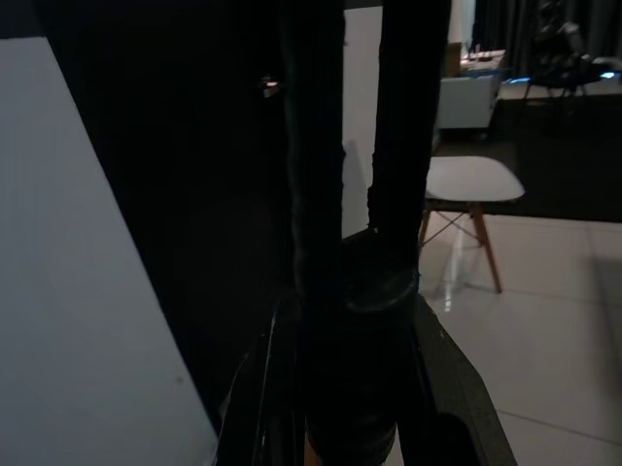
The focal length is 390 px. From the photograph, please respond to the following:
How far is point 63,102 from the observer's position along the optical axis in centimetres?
60.0

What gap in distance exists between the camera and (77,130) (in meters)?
0.62

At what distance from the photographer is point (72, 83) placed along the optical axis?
2.056 ft

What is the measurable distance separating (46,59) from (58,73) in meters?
0.02

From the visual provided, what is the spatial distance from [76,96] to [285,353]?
71.3cm

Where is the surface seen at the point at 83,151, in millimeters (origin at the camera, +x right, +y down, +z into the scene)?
(-363, -127, 628)

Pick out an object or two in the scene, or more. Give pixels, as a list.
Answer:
- white chair (471, 184)

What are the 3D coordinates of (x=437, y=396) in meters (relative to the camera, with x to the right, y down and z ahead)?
(0.022, 0.028, 0.066)

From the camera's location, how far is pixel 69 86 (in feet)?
2.04

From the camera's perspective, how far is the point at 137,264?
2.373 ft

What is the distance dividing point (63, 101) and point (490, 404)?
709 millimetres

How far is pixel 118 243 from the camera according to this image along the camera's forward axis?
0.68m

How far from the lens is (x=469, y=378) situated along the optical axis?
0.07m

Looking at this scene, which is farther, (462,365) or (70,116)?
(70,116)

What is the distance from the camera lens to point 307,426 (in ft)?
0.27

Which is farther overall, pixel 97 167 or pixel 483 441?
pixel 97 167
